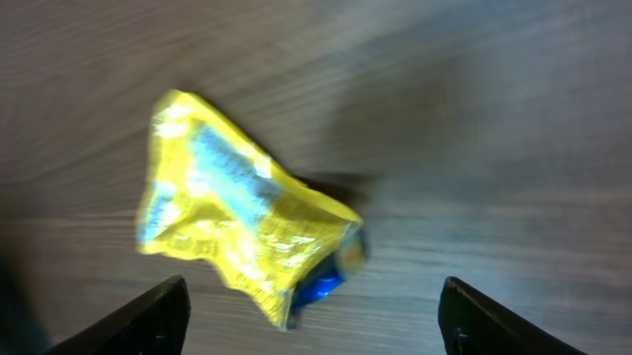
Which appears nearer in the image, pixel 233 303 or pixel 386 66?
pixel 386 66

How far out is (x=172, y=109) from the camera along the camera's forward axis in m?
0.221

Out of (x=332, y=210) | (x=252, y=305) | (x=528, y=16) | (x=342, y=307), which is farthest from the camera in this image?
(x=252, y=305)

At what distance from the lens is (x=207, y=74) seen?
0.210 m

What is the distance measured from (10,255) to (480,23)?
1.678 feet

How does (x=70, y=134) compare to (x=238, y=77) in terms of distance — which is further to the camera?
(x=70, y=134)

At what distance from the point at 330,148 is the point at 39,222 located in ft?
1.080

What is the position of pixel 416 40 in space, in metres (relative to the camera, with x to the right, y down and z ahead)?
(0.052, -0.070, 0.166)

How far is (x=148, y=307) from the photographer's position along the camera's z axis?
0.238 ft

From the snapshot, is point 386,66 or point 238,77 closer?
point 386,66

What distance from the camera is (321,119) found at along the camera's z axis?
0.196 meters

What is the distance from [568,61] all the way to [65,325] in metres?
0.536

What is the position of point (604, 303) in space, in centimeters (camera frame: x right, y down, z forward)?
(16.0, 7.0, 18.0)

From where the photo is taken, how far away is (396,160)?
0.190m

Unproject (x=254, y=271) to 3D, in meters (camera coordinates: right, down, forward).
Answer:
(-0.043, 0.066, 0.225)

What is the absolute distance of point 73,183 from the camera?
29.1 centimetres

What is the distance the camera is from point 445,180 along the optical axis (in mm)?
185

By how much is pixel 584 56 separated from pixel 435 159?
7.9cm

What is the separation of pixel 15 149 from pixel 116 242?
0.432 feet

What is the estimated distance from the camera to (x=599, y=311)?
183 millimetres

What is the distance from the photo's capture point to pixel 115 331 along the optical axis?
62 millimetres

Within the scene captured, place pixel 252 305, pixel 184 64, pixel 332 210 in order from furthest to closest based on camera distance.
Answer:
pixel 252 305, pixel 184 64, pixel 332 210

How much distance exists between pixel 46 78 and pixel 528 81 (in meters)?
0.339
